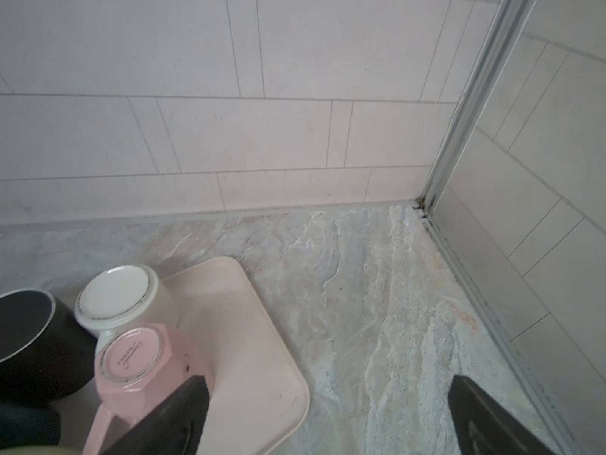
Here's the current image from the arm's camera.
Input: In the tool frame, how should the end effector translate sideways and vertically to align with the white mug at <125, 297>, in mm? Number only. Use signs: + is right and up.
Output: [-223, -90]
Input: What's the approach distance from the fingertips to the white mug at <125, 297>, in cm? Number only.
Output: 17.3
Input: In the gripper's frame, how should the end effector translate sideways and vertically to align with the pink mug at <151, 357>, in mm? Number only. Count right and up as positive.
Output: [-151, -94]
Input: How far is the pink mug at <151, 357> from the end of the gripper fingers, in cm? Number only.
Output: 20.3
